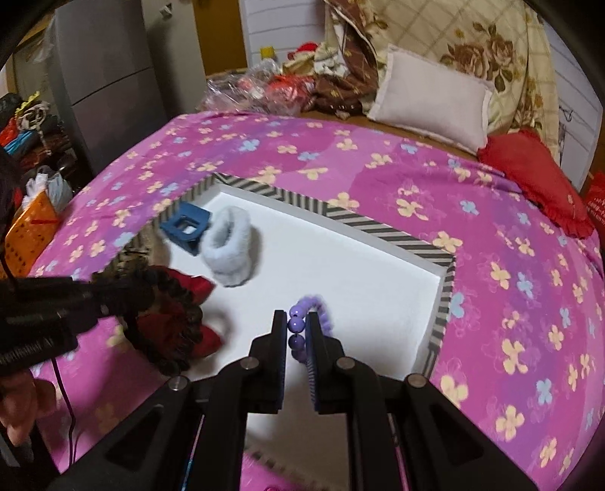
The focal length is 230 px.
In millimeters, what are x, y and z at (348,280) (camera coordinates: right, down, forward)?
(55, 22, 220)

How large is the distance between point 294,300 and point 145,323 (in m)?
0.136

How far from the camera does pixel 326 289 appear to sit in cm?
21.7

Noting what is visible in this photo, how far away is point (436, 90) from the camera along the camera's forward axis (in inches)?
19.21

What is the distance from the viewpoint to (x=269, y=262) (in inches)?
9.51

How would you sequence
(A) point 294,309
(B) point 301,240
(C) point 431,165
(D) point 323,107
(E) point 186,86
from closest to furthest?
(A) point 294,309, (B) point 301,240, (C) point 431,165, (D) point 323,107, (E) point 186,86

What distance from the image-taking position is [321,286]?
0.219 m

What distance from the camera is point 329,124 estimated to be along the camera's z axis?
0.508 m

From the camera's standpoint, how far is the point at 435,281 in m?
0.208

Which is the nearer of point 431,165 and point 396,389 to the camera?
point 396,389

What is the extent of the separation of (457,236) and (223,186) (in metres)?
0.338

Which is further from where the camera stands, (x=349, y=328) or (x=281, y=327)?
(x=349, y=328)

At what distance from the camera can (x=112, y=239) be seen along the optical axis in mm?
302

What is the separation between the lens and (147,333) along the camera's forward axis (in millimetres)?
157

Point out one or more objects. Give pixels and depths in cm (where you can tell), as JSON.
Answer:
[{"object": "purple bead bracelet", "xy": [300, 316]}, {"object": "orange basket", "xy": [30, 234]}, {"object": "white pillow", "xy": [431, 98], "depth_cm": 49.9}, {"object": "red cushion", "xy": [537, 181]}]

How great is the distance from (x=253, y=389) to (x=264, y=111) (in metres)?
0.822

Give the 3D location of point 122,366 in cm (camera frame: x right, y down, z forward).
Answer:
(-17.7, 11.3, 17.4)

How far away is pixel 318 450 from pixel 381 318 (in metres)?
0.125
